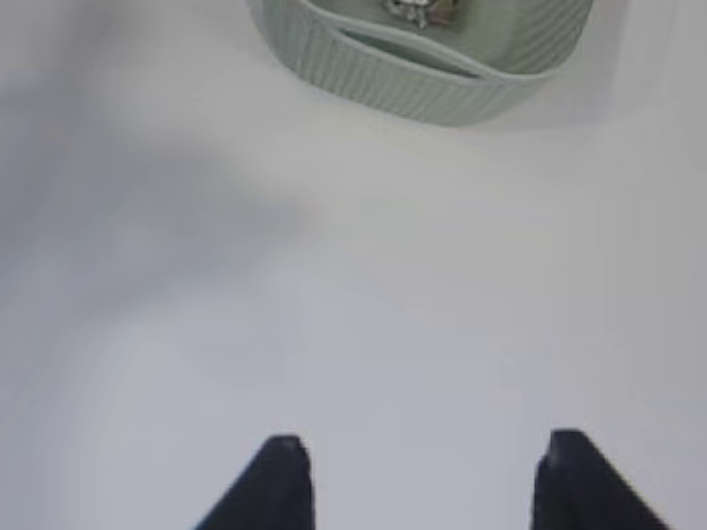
Question: The basket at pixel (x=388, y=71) sideways from the fingers: how far? Tell me briefly.
Answer: Around 0.8 cm to the left.

Question: Question for the scene: gripper goes 44 cm ahead in its facing direction — is the basket still beyond it? (yes/no)
Answer: no

